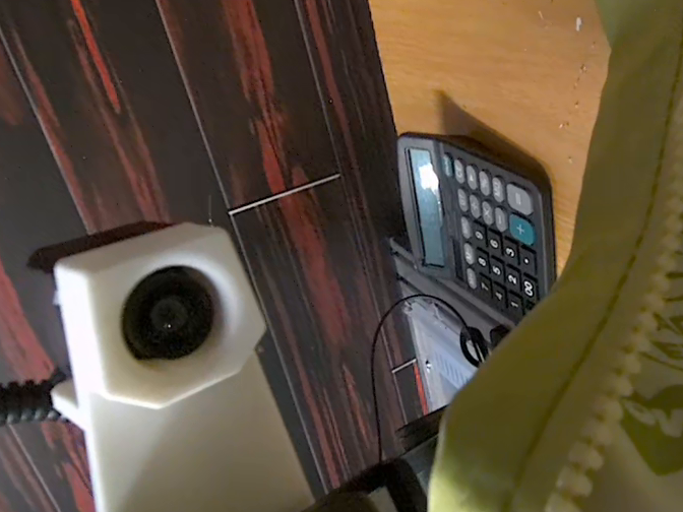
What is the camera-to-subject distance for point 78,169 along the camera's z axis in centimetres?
63.5

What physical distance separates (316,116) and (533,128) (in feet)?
1.007

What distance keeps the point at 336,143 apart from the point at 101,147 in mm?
203

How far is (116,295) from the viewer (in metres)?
0.154

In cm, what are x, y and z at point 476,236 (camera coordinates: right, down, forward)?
(10.3, -1.3, 49.3)

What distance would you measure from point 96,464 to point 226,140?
52.2 centimetres

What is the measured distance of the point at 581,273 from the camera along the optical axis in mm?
107

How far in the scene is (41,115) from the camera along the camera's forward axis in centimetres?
61.7

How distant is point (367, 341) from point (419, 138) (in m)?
0.312

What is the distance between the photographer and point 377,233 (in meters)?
0.740

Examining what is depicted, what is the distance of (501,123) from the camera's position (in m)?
0.453

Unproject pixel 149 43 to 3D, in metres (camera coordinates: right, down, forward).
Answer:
(-0.147, -0.165, 0.627)

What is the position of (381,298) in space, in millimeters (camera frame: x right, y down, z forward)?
(52, 44, 761)

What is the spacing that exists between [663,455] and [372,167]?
2.075 ft

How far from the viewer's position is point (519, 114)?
425mm

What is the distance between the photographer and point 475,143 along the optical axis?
488mm

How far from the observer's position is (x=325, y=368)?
761 mm

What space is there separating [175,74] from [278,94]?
3.47 inches
